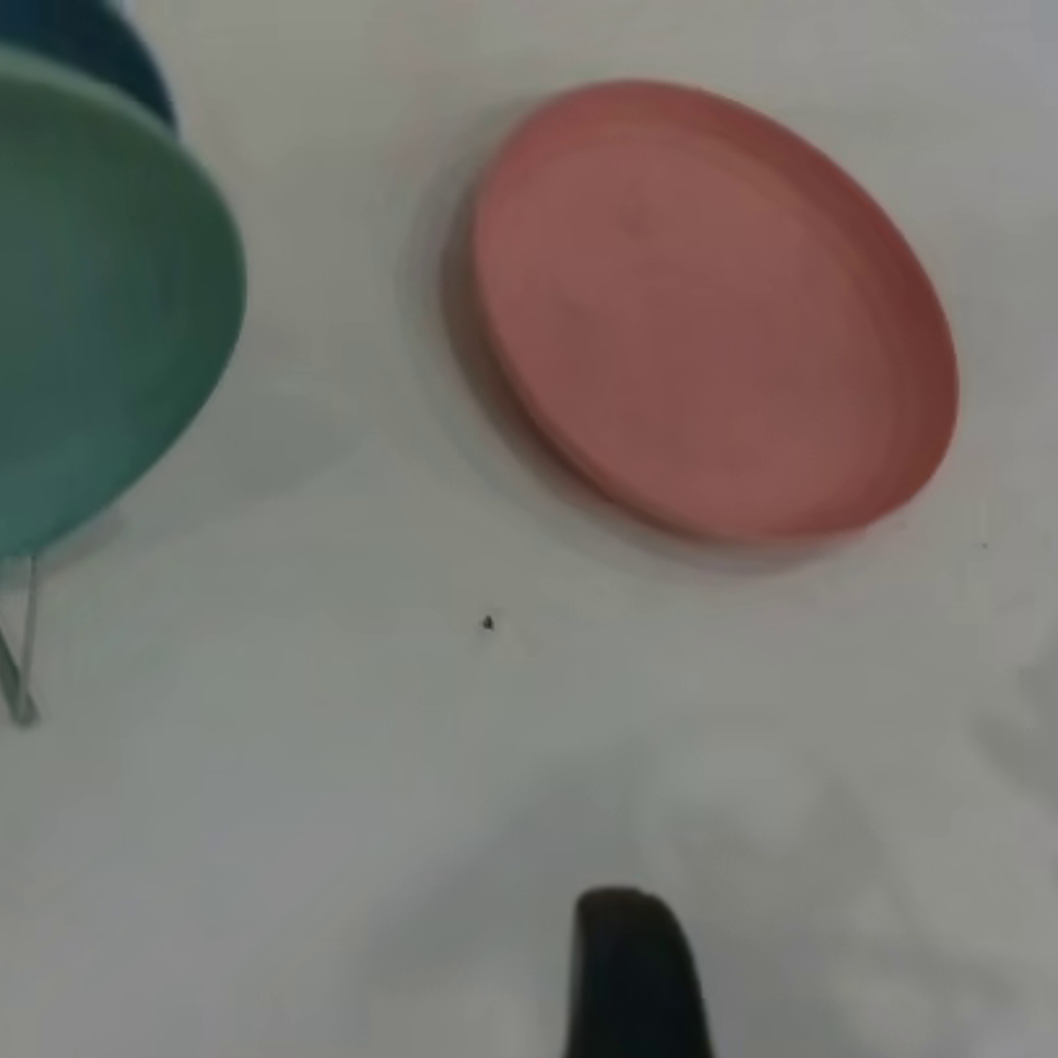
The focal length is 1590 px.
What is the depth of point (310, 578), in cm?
50.4
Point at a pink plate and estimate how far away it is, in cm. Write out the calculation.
Location: (718, 326)
Edge pixels: (521, 129), (897, 506)
Size in the image = sqrt((897 - 521)**2 + (506 - 129)**2) = 532 px
Actual size ~ 19.7 cm
Depth = focal length * actual size / size in the image = 1590 * 19.7 / 532 = 58.9 cm
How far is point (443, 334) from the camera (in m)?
0.564
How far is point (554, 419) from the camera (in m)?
0.543
